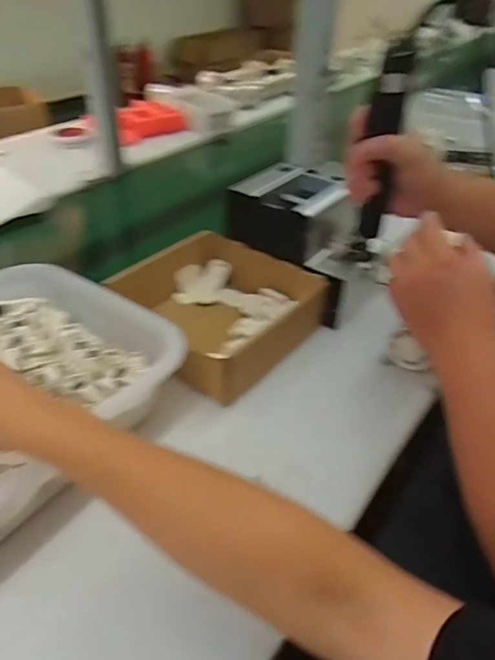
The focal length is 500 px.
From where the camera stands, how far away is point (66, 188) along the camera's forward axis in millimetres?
913

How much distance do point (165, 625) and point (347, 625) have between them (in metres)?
0.155

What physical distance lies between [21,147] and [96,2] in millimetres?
370

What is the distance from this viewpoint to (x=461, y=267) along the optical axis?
443 millimetres

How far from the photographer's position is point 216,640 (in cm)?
34.7

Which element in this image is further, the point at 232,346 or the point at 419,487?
the point at 232,346

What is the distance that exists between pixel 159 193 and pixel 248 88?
0.449 meters

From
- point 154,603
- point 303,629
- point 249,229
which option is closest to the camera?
point 303,629

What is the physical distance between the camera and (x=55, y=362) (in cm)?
53.0

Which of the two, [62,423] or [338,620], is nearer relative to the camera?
[338,620]

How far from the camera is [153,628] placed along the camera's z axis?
14.13 inches

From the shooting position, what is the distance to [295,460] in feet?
1.616

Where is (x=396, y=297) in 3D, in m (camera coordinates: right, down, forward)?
(0.149, -0.033, 0.495)

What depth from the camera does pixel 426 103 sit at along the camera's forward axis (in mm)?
1358

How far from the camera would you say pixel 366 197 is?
0.559 meters

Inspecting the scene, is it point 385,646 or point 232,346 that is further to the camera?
point 232,346

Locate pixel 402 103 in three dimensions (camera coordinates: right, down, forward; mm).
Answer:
(154, -226, 494)

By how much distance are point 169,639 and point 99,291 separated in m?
0.336

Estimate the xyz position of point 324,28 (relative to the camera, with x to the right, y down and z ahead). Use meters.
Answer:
(0.099, -0.388, 0.638)

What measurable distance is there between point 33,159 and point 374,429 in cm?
86.0

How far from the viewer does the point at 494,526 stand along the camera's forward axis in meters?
0.340

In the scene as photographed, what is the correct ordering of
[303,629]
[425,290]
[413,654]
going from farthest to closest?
[425,290], [303,629], [413,654]

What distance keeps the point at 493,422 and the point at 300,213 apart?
0.310m
